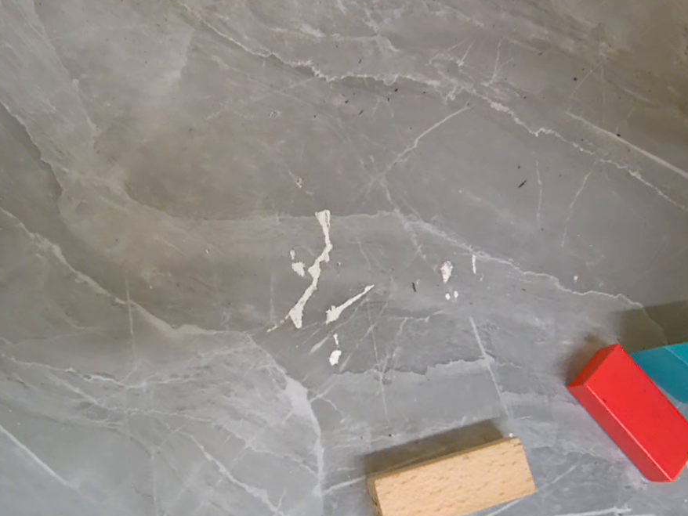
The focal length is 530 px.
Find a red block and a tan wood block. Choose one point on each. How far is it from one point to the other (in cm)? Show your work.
Red block: at (642, 421), depth ≈ 25.7 cm
Tan wood block: at (422, 496), depth ≈ 23.5 cm
Gap across the image ≈ 11.6 cm
Depth gap = 25.7 - 23.5 = 2.2 cm
Total distance = sqrt(gap across the image^2 + depth gap^2) = sqrt(11.6^2 + 2.2^2) = 11.8 cm
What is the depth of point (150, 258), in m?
0.254
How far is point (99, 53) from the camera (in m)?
0.273
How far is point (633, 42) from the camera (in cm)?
32.9
